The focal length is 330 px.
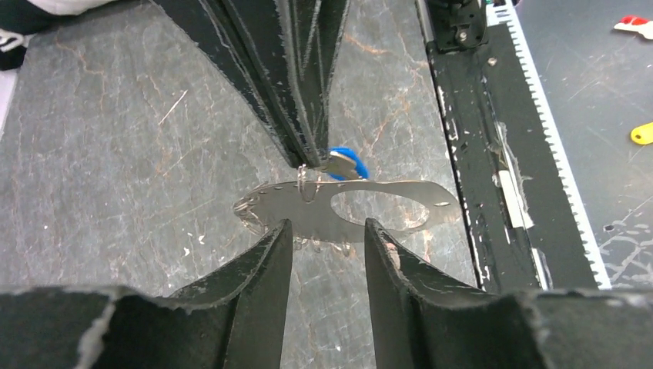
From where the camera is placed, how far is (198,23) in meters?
0.089

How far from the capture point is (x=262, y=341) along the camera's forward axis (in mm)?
86

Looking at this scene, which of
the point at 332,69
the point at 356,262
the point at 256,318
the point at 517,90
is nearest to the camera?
the point at 256,318

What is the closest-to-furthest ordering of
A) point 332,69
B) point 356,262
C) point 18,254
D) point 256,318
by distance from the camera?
point 256,318, point 332,69, point 356,262, point 18,254

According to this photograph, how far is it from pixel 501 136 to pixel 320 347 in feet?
1.091

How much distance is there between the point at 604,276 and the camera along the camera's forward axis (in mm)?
346

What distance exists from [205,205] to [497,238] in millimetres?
368

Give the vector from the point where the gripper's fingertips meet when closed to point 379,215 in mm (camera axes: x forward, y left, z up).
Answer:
(258, -60, -18)

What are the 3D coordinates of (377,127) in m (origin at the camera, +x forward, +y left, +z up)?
(0.447, -0.062, 0.077)

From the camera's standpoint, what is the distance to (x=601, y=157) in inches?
15.17

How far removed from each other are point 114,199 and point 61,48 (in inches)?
13.56

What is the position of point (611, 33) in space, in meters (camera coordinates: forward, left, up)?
(0.434, -0.368, 0.200)

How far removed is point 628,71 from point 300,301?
0.496 m

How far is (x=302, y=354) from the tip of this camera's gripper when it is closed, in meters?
0.282

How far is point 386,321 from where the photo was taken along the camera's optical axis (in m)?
0.092

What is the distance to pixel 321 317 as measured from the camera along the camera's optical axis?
0.380 metres

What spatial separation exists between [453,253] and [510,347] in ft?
1.214

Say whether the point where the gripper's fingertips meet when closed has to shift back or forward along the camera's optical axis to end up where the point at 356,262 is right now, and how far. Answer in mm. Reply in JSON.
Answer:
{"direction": "forward", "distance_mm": 245}

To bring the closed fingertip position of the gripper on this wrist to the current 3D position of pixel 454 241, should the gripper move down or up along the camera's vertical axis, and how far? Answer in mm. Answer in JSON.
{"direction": "down", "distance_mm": 47}

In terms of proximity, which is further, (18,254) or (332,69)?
(18,254)

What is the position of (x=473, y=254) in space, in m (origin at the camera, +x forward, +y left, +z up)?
(0.380, -0.162, -0.079)

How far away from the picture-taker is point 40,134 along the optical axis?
21.24 inches

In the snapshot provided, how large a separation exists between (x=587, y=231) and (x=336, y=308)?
0.291 m

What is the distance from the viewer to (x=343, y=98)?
471mm

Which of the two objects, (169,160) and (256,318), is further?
(169,160)

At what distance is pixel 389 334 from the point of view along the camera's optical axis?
8.8 cm
